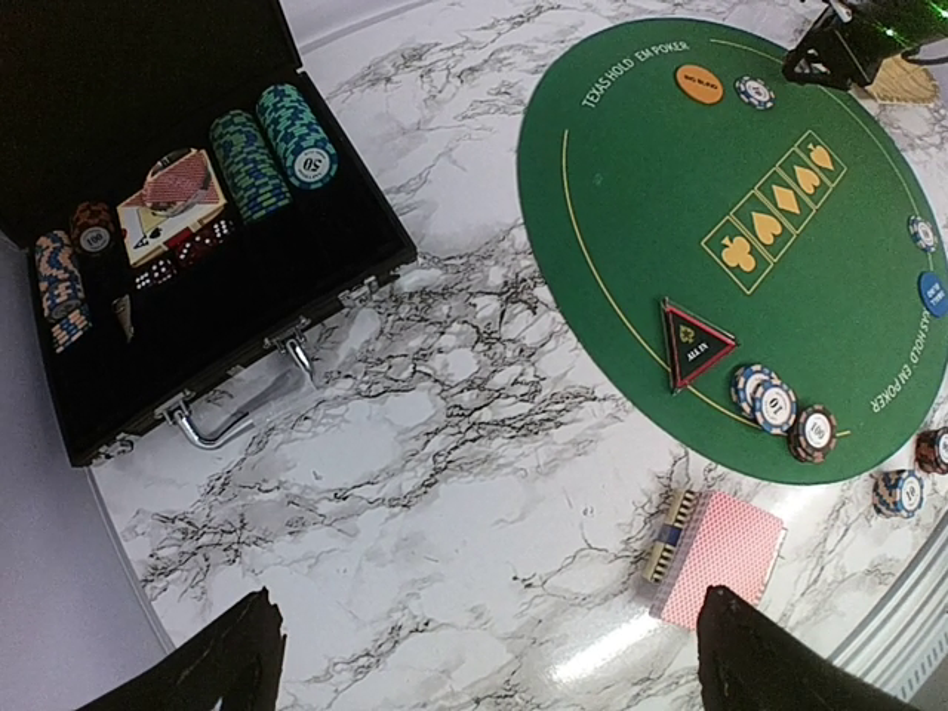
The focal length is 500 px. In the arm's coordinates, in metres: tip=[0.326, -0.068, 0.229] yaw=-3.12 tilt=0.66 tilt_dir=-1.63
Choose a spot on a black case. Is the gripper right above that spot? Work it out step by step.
Black case: at (113, 85)
Where the gripper would land: (469, 526)
Offset right in the picture: about -0.264 m
Offset up in the picture: about 0.295 m
Picture right, in the arm's axes = (cos(yaw), sin(yaw)) = (cos(-3.12), sin(-3.12)) = (-1.000, -0.022)
Picture up, in the arm's axes = (-sin(yaw), cos(yaw)) = (0.022, -1.000)
Move = offset right * picture right + offset up * picture up = -0.264 * (-1.000, -0.022) + 0.295 * (0.022, -1.000) = (0.270, -0.289) m
Target = tip + move = (0.326, -0.068) + (0.270, -0.289) = (0.596, -0.357) m
Distance to move = sqrt(0.270^2 + (-0.289)^2) = 0.396 m
Lined up (within 0.02 m)? 0.396 >= 0.02, so no
